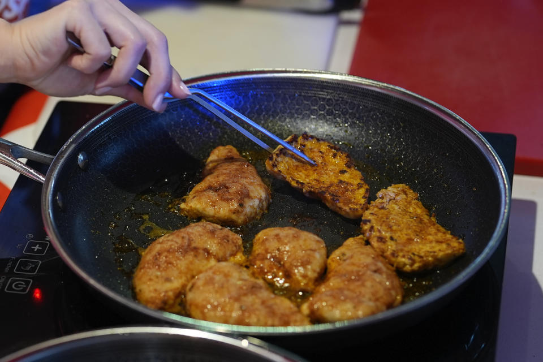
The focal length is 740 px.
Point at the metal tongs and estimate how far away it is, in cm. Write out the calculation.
Location: (205, 103)
Endpoints: (66, 38), (314, 162)
Size in the image = sqrt((314 - 66)^2 + (162 - 38)^2) = 277 px
Actual size: about 20.3 cm
Distance from the camera = focal length * actual size / size in the image = 740 * 20.3 / 277 = 54.2 cm
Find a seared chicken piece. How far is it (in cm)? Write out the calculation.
Location: (238, 299)
Endpoints: (188, 287), (307, 319)
Size in the image = sqrt((307 - 188)^2 + (319 - 287)^2) = 123 px
Actual size: about 7.4 cm
Distance from the camera = focal length * actual size / size in the image = 740 * 7.4 / 123 = 44.5 cm
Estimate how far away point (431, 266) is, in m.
0.477
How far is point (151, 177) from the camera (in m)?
0.564
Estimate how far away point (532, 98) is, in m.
0.714
